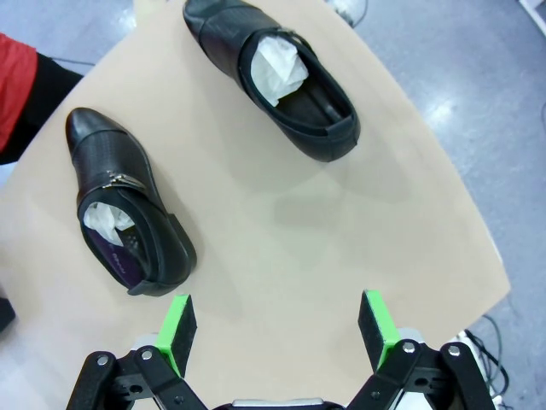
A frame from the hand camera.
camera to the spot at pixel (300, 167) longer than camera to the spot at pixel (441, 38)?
no
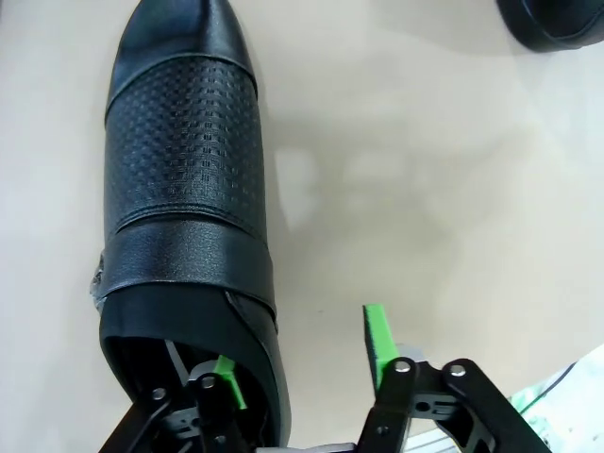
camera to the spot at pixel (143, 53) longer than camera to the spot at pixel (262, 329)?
yes
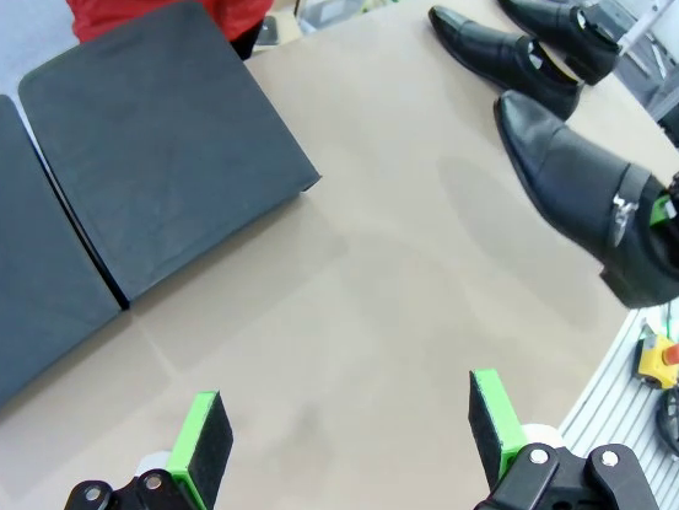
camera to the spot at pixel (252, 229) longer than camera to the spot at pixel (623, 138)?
no
